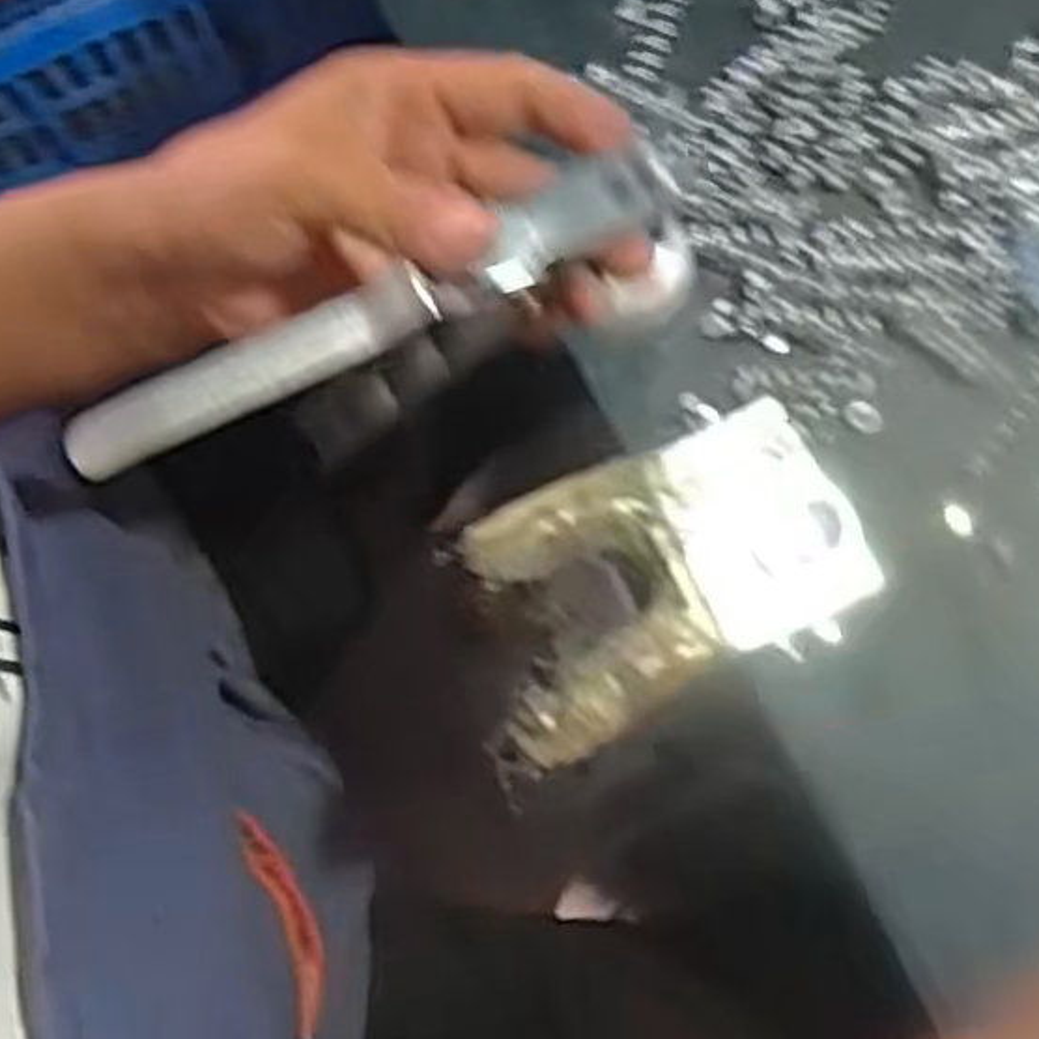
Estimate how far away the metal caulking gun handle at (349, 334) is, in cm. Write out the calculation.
Edges: (86, 484), (672, 181)
True span: about 16.6 cm
Span in the image = sqrt((672 - 86)^2 + (484 - 181)^2) = 660 px
Focal length: about 1270 px
Depth = focal length * true span / span in the image = 1270 * 16.6 / 660 = 31.9 cm
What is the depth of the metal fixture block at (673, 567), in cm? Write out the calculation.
Edges: (495, 749), (879, 556)
True span: about 14.3 cm
Span in the image = sqrt((879 - 495)^2 + (749 - 556)^2) = 430 px
Depth = focal length * true span / span in the image = 1270 * 14.3 / 430 = 42.2 cm
